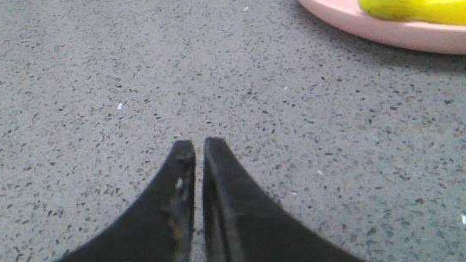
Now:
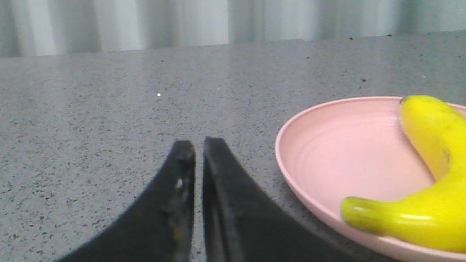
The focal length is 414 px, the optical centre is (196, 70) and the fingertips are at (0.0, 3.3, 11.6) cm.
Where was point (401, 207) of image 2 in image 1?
out of view
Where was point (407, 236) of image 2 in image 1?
[439, 16]
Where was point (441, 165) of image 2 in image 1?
out of view
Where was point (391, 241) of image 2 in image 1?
[419, 25]
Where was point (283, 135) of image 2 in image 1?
out of view
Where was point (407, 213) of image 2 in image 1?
out of view
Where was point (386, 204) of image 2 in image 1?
out of view
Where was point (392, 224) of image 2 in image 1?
[421, 4]
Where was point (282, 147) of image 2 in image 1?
out of view
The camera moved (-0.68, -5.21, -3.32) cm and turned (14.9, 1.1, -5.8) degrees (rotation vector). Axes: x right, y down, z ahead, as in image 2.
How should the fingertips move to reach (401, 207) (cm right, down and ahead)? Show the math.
In image 1: out of view, so can't triangulate
Depth by eye ≈ 23.1 cm
Right of the camera ≈ 11.3 cm
Down from the camera ≈ 7.5 cm
Offset = (right, down, depth) - fingertips = (11.3, 7.5, 23.1) - (0.0, 3.3, 11.6) = (11.3, 4.2, 11.5) cm
Between the fingers? no
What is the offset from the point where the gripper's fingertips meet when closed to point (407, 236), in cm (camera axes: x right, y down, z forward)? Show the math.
In image 1: (439, 16)
Lens distortion: small
Without the rotation = (439, 16) rotated by (-14.9, -1.1, 5.8) degrees = (429, 149)
Parallax in y = 149 - 236 = -87 px
Pixels from centre = 149 - 70 = 79 px
Depth = (focal length · move down - pixels from centre · move ahead) / parallax = (414 · (-5.21) - 79 · (-3.32)) / (-87) = (-2156.94 - (-262.28)) / (-87) = -1894.66 / (-87) = 21.8 cm
Right of the camera ≈ 10.9 cm
Down from the camera ≈ 8.6 cm
Offset = (right, down, depth) - fingertips = (10.9, 8.6, 21.8) - (0.0, 3.3, 11.6) = (10.9, 5.3, 10.2) cm
Between the fingers? no
